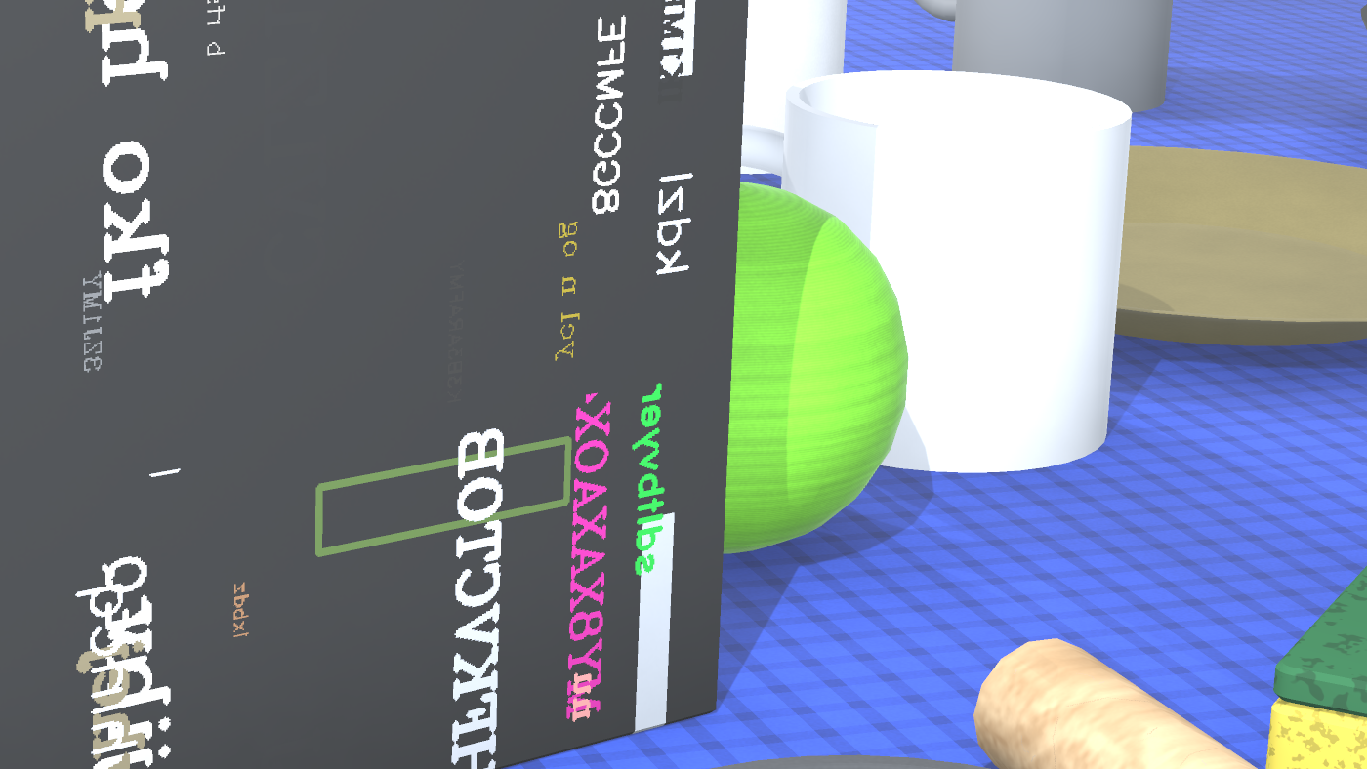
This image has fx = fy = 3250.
How much farther the surface at <862, 36> is than the mug at <975, 247> from the camera: 57.0 centimetres.
The estimated depth of the surface at <170, 449> from the camera is 49.7 centimetres.
Looking at the surface at <583, 389> and the surface at <973, 322>, the camera sits closer to the surface at <583, 389>.
By my estimate, the surface at <211, 720> is 51.4 centimetres from the camera.
